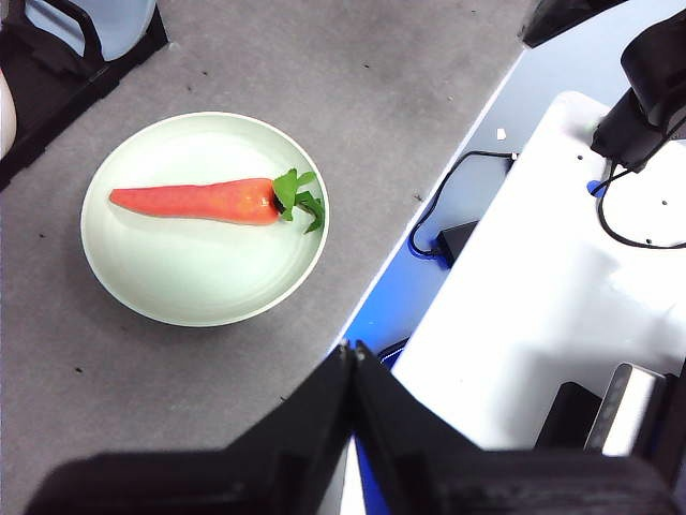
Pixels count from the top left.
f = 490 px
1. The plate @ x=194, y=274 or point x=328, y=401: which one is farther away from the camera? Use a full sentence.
Of the pair the plate @ x=194, y=274 and point x=328, y=401, the one farther out is the plate @ x=194, y=274.
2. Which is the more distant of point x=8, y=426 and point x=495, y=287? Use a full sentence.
In terms of distance to the camera, between point x=8, y=426 and point x=495, y=287 the larger belongs to point x=495, y=287.
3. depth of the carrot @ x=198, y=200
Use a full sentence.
Relative to the camera, the carrot @ x=198, y=200 sits at a depth of 40.3 cm.
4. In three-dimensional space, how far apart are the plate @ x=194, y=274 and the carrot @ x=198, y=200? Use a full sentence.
Taking depth into account, the plate @ x=194, y=274 and the carrot @ x=198, y=200 are 6.2 cm apart.
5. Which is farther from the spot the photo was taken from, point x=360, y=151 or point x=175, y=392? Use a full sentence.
Checking point x=360, y=151 against point x=175, y=392, the farther from the camera turns out to be point x=360, y=151.
